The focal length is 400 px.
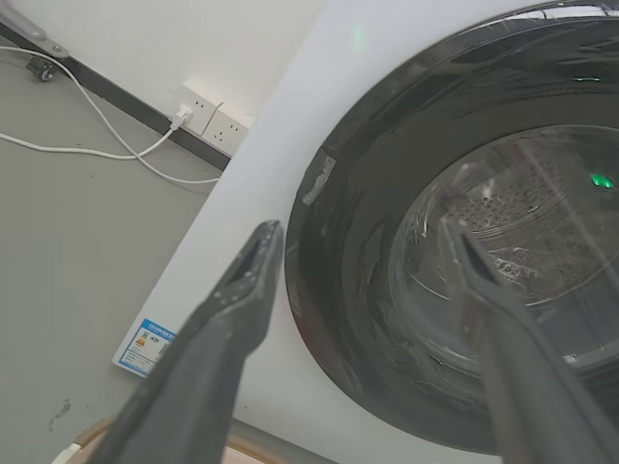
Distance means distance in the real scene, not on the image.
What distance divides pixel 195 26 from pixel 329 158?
777 mm

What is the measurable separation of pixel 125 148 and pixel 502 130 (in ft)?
3.019

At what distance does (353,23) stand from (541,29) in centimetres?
13.1

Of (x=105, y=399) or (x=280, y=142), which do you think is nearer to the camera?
(x=280, y=142)

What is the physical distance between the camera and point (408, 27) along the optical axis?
273mm

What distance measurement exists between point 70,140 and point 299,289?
0.764 meters

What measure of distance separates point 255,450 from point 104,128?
843mm

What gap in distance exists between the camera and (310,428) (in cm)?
59.8

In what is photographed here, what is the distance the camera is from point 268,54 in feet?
3.003

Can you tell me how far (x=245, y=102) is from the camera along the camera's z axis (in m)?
1.006

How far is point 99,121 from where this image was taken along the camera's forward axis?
1.015 m

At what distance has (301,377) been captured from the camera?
529 mm

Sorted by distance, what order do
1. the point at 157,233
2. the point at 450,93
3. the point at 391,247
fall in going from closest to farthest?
the point at 450,93 < the point at 391,247 < the point at 157,233

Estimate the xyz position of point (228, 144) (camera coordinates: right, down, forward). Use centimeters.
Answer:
(-21.2, -23.3, 108.3)

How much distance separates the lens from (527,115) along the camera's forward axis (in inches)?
11.07

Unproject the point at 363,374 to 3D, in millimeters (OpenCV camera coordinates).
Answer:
(61, 160, 453)

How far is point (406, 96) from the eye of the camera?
27.8cm

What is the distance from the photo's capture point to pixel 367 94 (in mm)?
286

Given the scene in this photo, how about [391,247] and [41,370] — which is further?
[41,370]

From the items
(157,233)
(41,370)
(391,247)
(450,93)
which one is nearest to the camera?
(450,93)

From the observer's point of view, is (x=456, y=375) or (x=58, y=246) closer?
(x=456, y=375)

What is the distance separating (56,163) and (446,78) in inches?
32.80

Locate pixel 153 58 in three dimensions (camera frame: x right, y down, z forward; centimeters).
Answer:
(-37.3, -41.9, 98.7)
